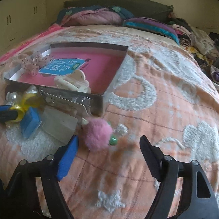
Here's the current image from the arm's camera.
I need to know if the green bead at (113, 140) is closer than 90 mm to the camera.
No.

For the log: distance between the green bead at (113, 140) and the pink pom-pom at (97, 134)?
~22 mm.

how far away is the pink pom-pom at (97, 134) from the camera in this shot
~108 mm.

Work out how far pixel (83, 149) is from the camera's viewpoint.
~123 mm.

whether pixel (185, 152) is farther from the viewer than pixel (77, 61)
No.

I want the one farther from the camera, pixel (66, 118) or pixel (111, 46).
Pixel (111, 46).

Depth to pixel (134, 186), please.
~95 mm.

